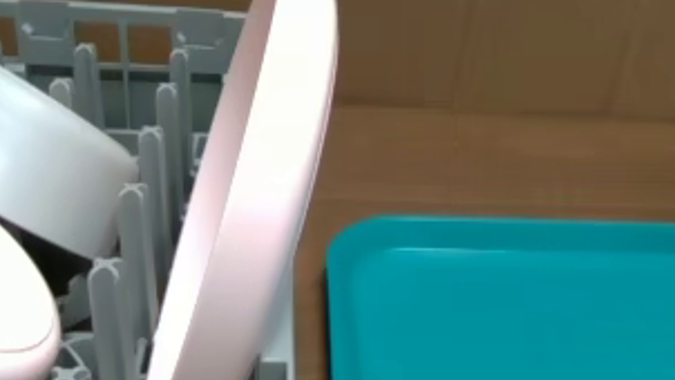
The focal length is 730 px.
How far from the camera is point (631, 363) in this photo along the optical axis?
0.356 m

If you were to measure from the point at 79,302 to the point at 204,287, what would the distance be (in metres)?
0.176

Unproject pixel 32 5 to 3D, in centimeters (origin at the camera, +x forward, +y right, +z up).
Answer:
(46.1, -18.7, 11.3)

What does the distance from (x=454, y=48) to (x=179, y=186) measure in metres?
0.290

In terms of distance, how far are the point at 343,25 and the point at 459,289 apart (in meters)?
0.273

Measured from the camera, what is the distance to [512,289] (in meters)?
0.403

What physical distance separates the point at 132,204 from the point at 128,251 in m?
0.022

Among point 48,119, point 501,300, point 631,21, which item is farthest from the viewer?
point 631,21

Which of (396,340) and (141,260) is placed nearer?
(141,260)

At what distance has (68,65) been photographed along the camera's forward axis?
470 millimetres

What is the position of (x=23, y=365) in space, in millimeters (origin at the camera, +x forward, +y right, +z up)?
(225, -95, -53)

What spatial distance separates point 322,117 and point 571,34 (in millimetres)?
470

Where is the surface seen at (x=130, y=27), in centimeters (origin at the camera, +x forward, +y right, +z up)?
(47.9, -13.2, 10.4)

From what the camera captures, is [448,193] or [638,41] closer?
[448,193]

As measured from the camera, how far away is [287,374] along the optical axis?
0.195m

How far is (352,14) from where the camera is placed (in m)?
0.584

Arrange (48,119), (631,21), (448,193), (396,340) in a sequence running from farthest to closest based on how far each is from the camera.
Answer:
(631,21) > (448,193) > (396,340) > (48,119)

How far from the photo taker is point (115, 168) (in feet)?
1.018

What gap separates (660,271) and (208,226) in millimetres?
280

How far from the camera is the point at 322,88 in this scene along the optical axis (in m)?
0.192

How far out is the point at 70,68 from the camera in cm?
46.8

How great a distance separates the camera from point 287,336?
0.208m

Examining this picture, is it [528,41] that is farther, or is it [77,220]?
[528,41]
